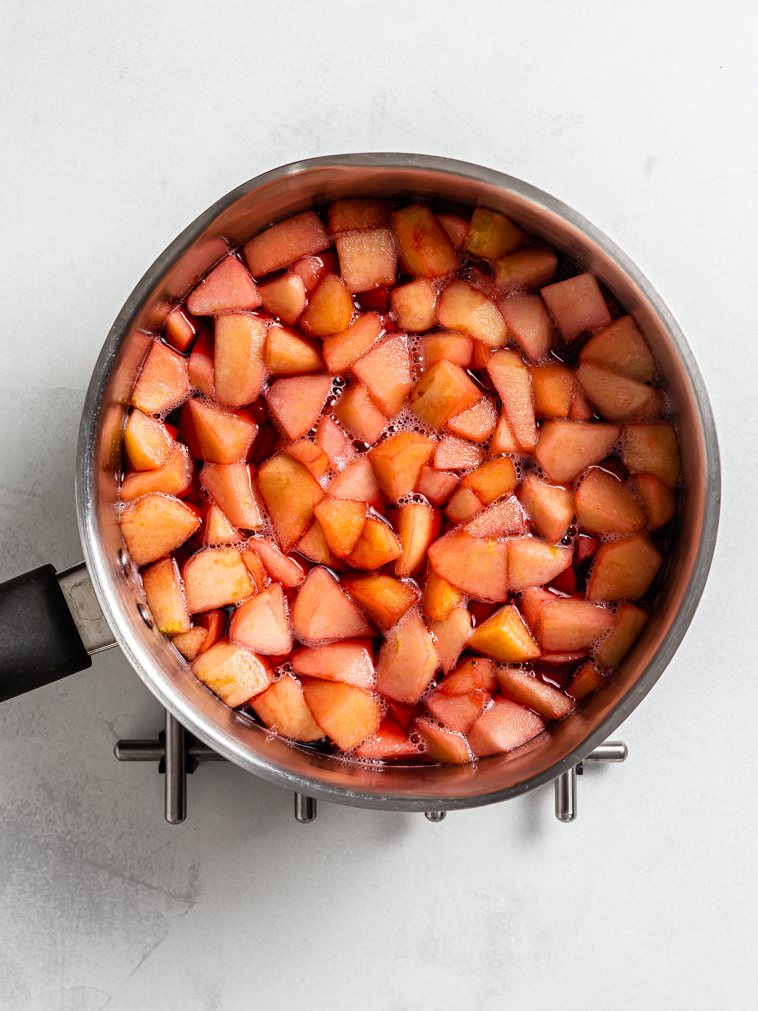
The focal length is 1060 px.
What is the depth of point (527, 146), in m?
0.328
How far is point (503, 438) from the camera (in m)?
0.302
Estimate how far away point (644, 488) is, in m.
0.301
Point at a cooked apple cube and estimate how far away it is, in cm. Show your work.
Position in the image: (515, 396)
Opposite edges: (502, 351), (531, 452)
Size in pixels = sqrt((531 - 502)**2 + (452 - 351)**2) = 105 px
Physical size ~ 3.0 cm
Depth = focal length * physical size / size in pixels = 1060 * 3.0 / 105 = 30.3 cm
